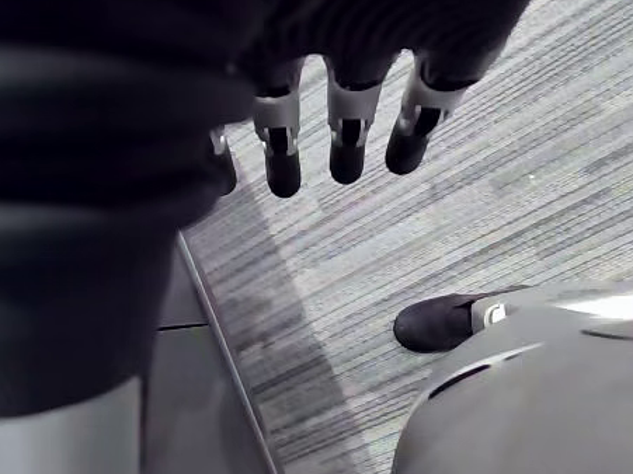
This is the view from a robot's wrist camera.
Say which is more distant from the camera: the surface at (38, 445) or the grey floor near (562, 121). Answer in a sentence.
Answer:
Of the pair the surface at (38, 445) and the grey floor near (562, 121), the one farther out is the grey floor near (562, 121).
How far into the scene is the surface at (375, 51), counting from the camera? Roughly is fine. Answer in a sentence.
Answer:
Relative to the camera, the surface at (375, 51) sits at a depth of 4 inches.
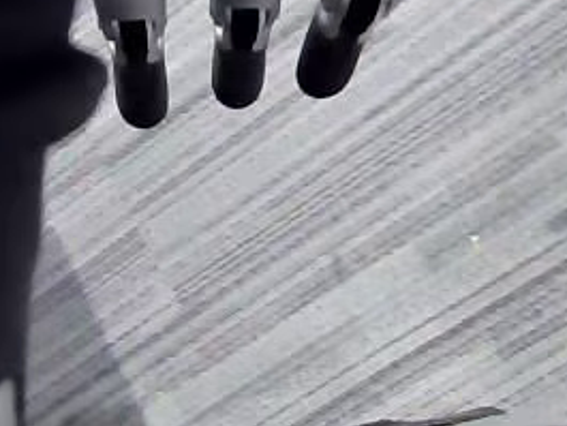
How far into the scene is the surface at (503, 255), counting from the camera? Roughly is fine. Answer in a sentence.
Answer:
Relative to the camera, the surface at (503, 255) sits at a depth of 26 inches.
